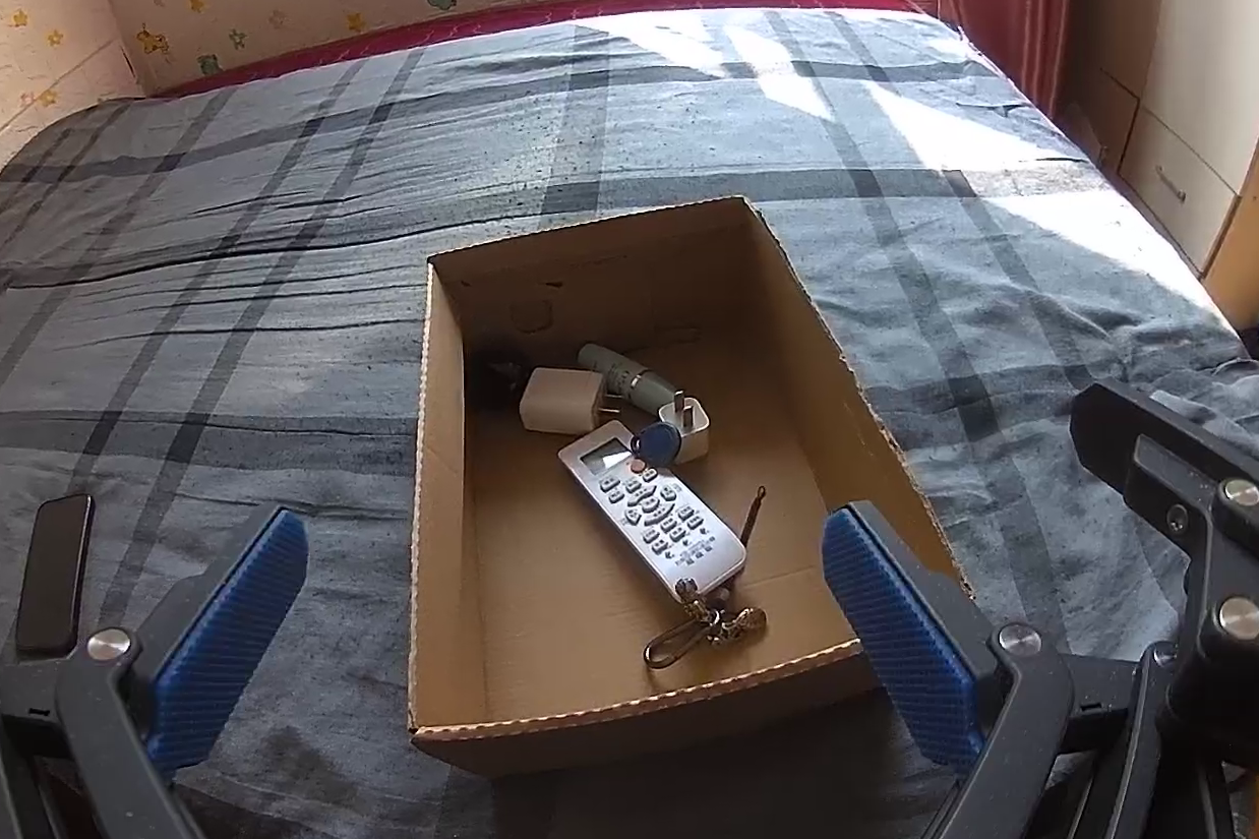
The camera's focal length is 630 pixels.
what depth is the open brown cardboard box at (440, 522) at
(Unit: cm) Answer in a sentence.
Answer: The open brown cardboard box at (440, 522) lies at roughly 27.9 cm from the camera.
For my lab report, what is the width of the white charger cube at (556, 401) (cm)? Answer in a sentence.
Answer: A gripper closing on the white charger cube at (556, 401) needs an opening of about 5.4 cm.
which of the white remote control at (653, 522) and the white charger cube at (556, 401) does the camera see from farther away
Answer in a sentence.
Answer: As for the white remote control at (653, 522) and the white charger cube at (556, 401), the farther away is the white charger cube.
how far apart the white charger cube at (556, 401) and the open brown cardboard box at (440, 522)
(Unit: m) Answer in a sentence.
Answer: The white charger cube at (556, 401) and the open brown cardboard box at (440, 522) are 0.148 m apart.
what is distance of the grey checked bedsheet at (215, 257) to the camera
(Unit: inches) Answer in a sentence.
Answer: From the lens, the grey checked bedsheet at (215, 257) is about 26.3 in away.
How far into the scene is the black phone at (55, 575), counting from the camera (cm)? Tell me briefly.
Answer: The black phone at (55, 575) sits 35.8 cm from the camera.
